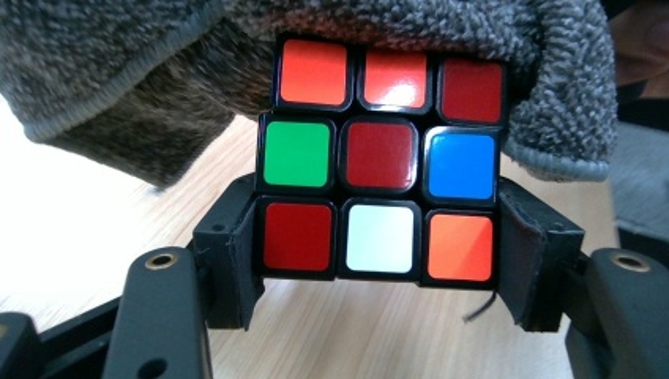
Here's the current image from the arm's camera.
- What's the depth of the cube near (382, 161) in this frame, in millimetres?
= 86
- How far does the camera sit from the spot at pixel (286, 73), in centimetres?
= 8.3
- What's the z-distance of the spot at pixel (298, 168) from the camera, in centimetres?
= 8.6
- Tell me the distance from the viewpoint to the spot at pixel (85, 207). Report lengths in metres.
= 0.244
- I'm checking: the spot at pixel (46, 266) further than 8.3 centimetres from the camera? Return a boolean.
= True
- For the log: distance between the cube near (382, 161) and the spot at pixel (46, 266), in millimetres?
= 229
